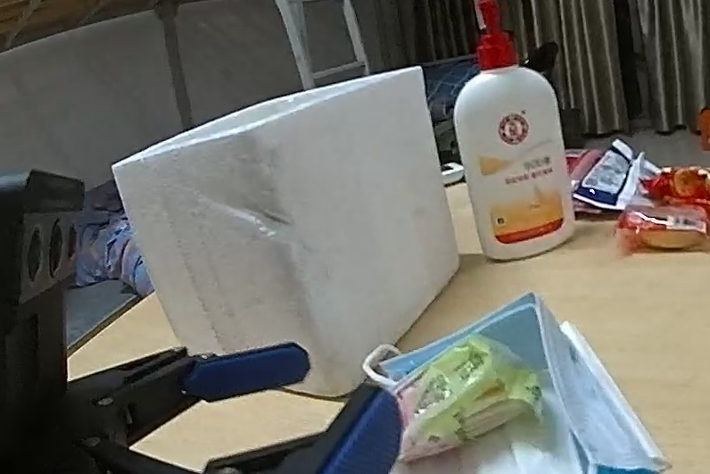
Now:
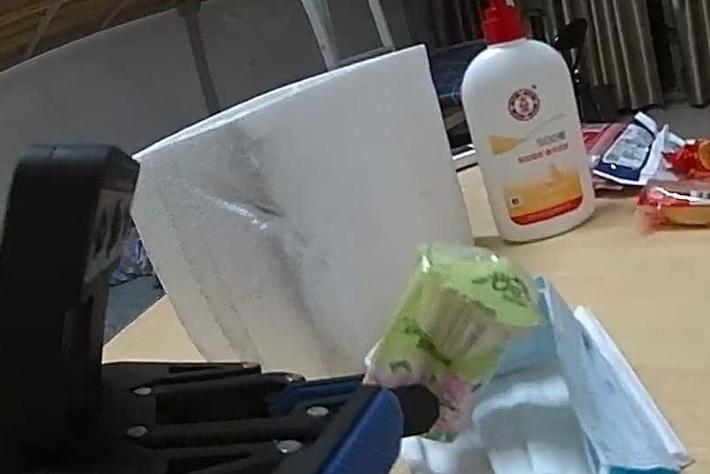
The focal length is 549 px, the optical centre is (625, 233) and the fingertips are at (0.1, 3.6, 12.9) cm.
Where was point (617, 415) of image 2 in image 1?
[601, 420]
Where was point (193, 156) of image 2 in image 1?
[201, 162]
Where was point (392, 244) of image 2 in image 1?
[387, 258]
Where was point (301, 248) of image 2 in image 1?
[307, 258]
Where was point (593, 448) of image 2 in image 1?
[581, 449]
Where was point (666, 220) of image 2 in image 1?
[643, 243]
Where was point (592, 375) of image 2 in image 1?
[579, 384]
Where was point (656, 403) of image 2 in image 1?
[636, 411]
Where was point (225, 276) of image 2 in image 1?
[225, 284]
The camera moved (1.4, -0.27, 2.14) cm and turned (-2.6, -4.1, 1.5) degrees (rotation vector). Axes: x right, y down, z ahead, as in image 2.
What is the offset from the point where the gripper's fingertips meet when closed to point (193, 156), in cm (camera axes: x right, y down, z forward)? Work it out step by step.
Same point in image 1: (201, 162)
Lens distortion: too large to triangulate
Depth by eye ≈ 21.1 cm
Right of the camera ≈ -21.9 cm
Down from the camera ≈ -3.9 cm
From the fingertips = (right, down, depth) − fingertips = (-21.9, -3.9, 21.1) − (0.1, 3.6, 12.9) = (-22.0, -7.5, 8.2) cm
Would closing now pinch that exact spot? no
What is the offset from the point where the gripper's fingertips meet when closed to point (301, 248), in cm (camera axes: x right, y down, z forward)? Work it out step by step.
Same point in image 1: (307, 258)
Lens distortion: significant, but it mostly cancels in the depth
With the camera's turn undone = (307, 258) rotated by (2.6, 4.1, -1.5) degrees = (358, 240)
Parallax in x = 358 − 301 = 57 px
Pixels from centre = 358 − 625 = -267 px
Depth = (focal length × move right − pixels from centre × move ahead) / parallax = (549 × 1.4 − (-267) × 2.14) / 57 = (768.6 − (-571.38)) / 57 = 1339.98 / 57 = 23.5 cm
Right of the camera ≈ -15.9 cm
Down from the camera ≈ 0.7 cm
From the fingertips = (right, down, depth) − fingertips = (-15.9, 0.7, 23.5) − (0.1, 3.6, 12.9) = (-16.0, -2.9, 10.6) cm
Would closing now pinch that exact spot? no
